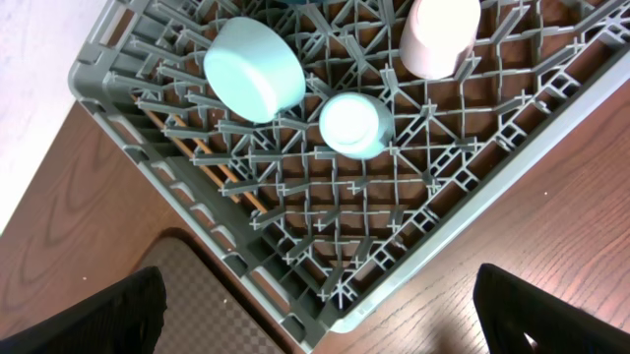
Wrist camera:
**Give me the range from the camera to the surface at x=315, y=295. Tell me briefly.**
Maybe 16.5 inches.

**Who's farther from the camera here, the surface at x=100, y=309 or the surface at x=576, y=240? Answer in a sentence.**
It would be the surface at x=576, y=240.

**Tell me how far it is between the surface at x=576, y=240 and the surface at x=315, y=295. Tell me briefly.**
Best guess: 12.0 inches.

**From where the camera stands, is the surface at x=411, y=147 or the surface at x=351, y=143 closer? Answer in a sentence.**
The surface at x=351, y=143 is closest.

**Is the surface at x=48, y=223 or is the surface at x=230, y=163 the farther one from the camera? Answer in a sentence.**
The farther one is the surface at x=48, y=223.

